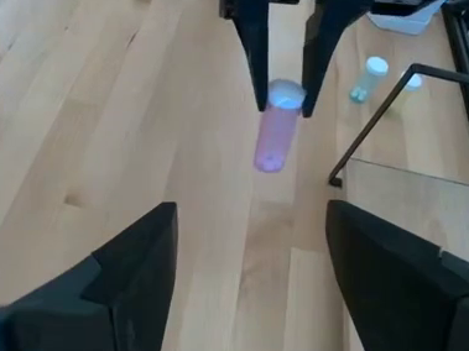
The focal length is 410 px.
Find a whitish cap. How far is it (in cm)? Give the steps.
Pixel: (286, 95)
Opposite edges: (269, 93), (303, 93)
Apparent size = 303 − 269 = 34 px
Real size ≈ 2.3 cm
Depth = focal length × real size ÷ apparent size = 410 × 2.3 ÷ 34 = 27.7 cm
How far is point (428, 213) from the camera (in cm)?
41.2
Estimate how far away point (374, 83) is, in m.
0.52
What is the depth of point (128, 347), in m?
0.07
